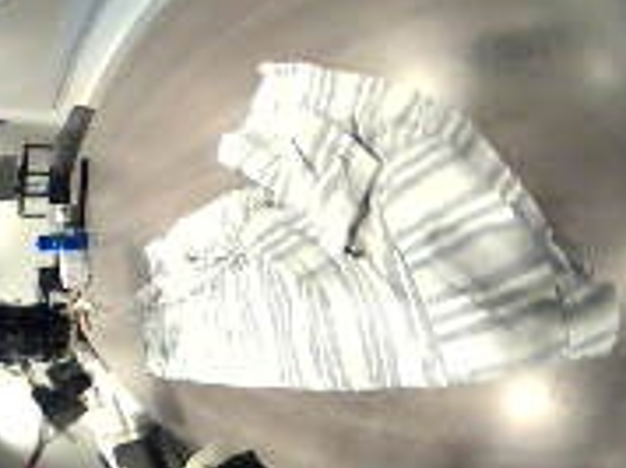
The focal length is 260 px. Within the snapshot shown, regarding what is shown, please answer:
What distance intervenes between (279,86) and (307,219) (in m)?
0.186

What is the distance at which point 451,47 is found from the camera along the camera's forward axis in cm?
21.6

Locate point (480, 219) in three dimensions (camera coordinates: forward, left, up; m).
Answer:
(0.165, -0.114, 0.012)

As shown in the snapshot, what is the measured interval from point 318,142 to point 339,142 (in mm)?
19

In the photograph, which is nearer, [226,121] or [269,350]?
[269,350]

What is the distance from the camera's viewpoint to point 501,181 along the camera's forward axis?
191mm

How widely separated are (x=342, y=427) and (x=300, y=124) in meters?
0.341

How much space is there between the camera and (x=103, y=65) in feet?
4.956

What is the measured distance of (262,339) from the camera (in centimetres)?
31.9

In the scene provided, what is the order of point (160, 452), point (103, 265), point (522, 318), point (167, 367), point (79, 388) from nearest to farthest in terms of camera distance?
point (522, 318) → point (79, 388) → point (167, 367) → point (103, 265) → point (160, 452)

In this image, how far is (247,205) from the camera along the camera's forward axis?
335mm

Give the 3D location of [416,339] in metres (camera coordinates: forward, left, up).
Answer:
(0.192, -0.083, -0.081)

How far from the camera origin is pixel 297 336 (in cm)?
28.4

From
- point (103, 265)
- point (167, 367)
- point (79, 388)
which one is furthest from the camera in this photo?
point (103, 265)

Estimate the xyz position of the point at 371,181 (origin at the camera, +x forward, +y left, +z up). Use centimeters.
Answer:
(24.0, -5.3, 4.8)

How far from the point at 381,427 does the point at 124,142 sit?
0.880 m

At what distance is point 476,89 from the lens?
20.7 centimetres

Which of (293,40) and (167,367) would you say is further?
(167,367)

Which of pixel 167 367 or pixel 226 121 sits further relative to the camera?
pixel 167 367

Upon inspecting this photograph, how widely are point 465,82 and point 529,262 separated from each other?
175mm

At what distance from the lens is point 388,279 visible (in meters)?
0.217

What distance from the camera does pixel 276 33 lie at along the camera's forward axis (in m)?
0.337

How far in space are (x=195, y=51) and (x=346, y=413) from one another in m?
0.674
